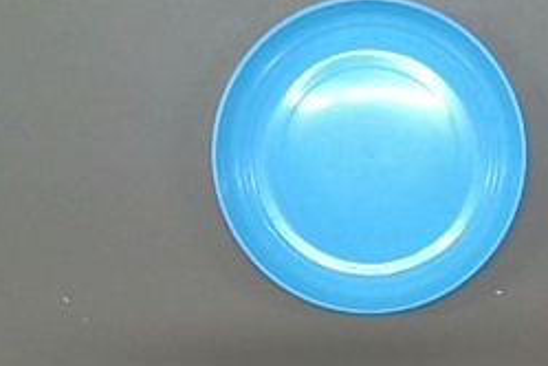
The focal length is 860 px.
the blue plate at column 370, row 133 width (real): 7.7 inches
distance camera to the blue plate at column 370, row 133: 21.5 inches
